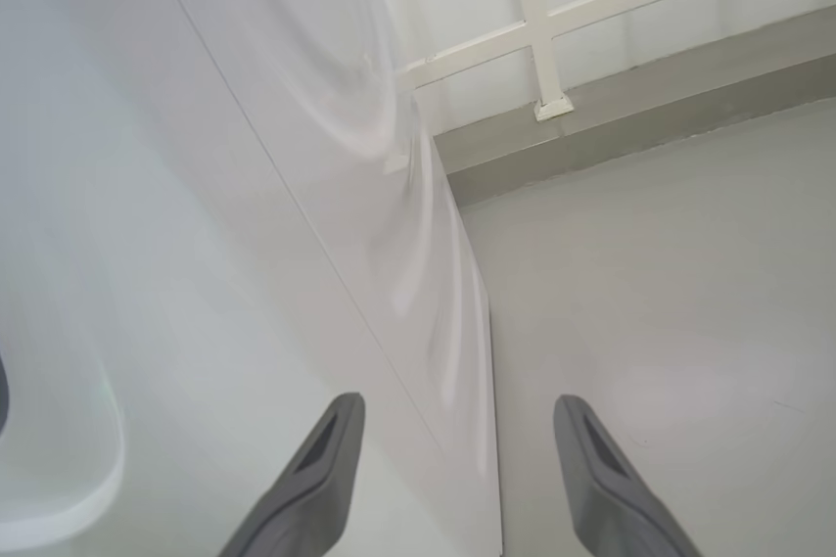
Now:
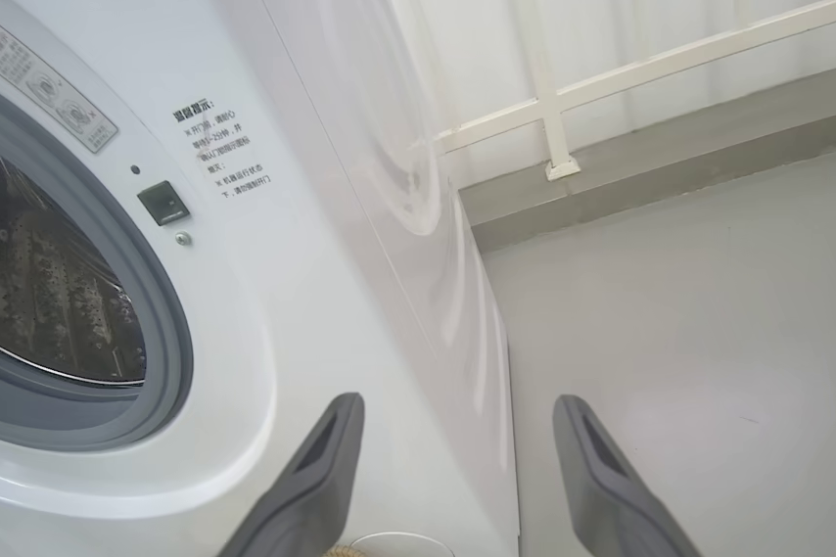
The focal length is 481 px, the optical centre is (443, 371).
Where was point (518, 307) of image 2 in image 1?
[501, 269]
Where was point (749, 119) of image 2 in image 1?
[767, 50]
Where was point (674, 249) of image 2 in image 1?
[684, 199]
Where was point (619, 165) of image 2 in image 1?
[617, 104]
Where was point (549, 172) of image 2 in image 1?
[538, 112]
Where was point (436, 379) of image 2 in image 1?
[376, 369]
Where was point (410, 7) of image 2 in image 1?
out of view
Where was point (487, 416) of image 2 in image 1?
[461, 408]
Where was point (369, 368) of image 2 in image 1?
[255, 358]
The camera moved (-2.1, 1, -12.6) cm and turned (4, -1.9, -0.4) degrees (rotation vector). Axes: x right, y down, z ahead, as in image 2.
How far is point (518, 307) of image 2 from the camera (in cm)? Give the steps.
Same point in image 1: (501, 269)
Lens distortion: small
With the camera's turn undone = (501, 269) rotated by (-4, 1.9, 0.4) degrees = (517, 304)
Shift in y = 304 - 307 = -3 px, too small to triangulate
Depth: about 91.3 cm
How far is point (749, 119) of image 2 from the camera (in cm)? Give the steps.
Same point in image 1: (767, 50)
Lens distortion: too large to triangulate
Depth: about 98.6 cm
